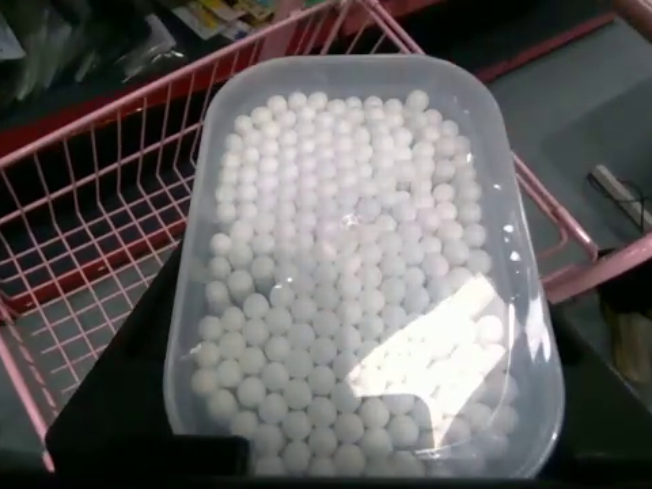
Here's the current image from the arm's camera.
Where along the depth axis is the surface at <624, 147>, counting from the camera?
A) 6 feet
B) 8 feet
A)
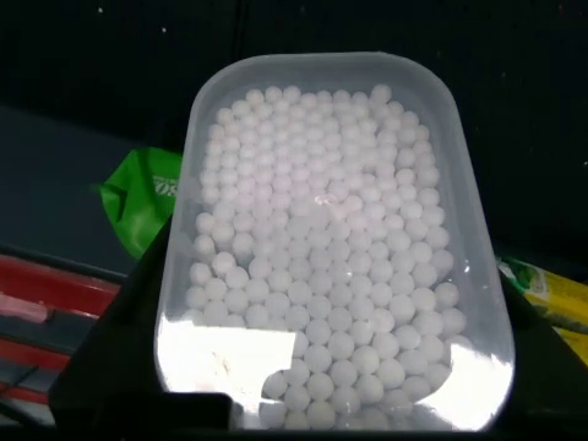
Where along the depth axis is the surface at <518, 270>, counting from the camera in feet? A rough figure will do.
1 foot
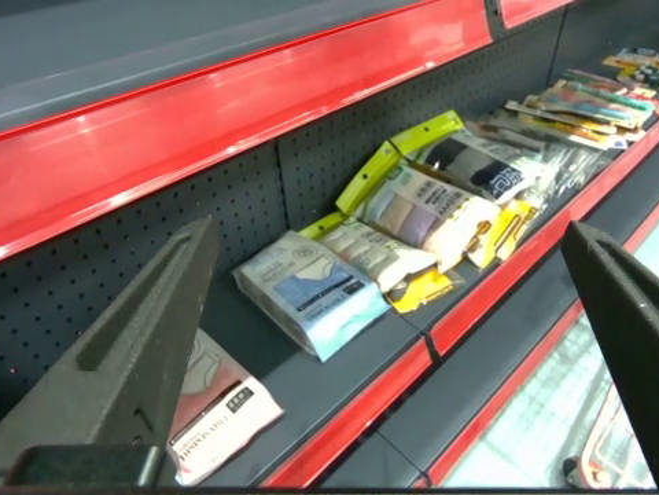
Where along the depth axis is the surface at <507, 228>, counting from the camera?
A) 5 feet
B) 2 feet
B)
